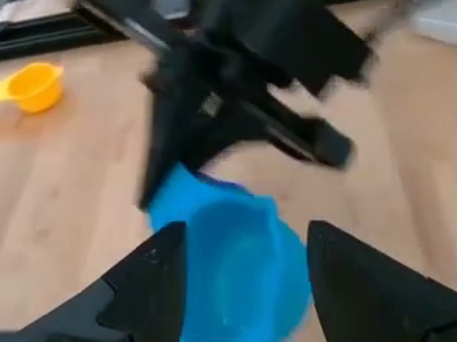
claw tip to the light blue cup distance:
3.4 inches
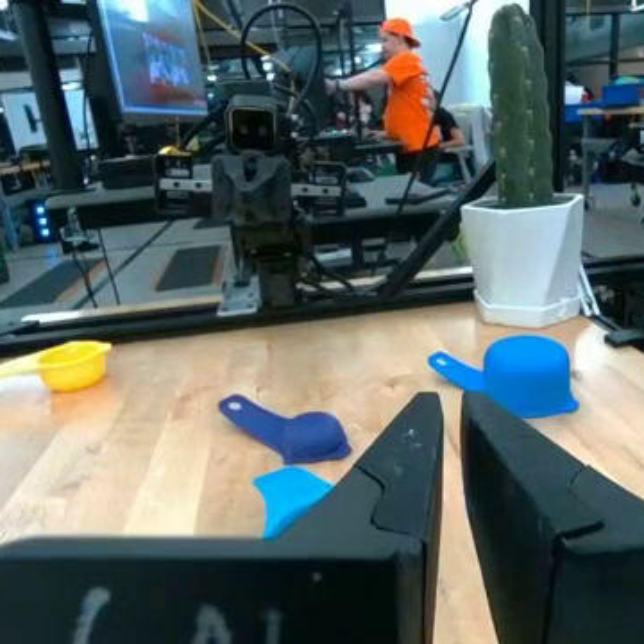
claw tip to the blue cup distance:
14.7 inches
